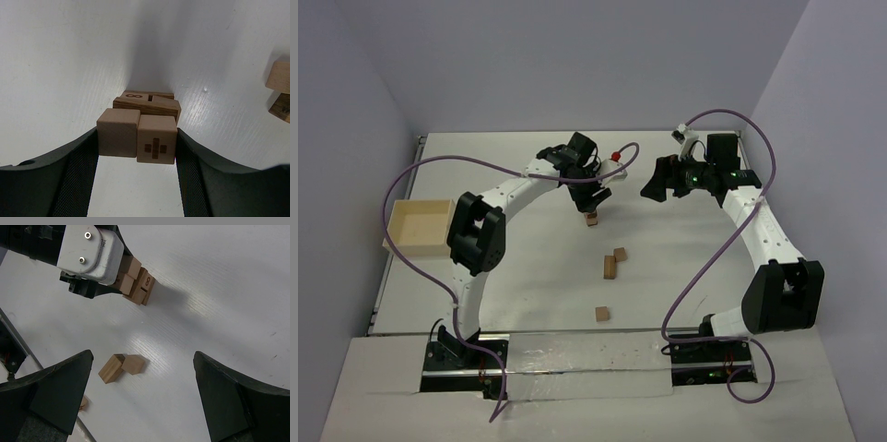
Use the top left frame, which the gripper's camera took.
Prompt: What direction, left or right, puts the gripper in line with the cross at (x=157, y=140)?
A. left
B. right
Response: B. right

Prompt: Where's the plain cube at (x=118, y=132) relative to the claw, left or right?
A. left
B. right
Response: A. left

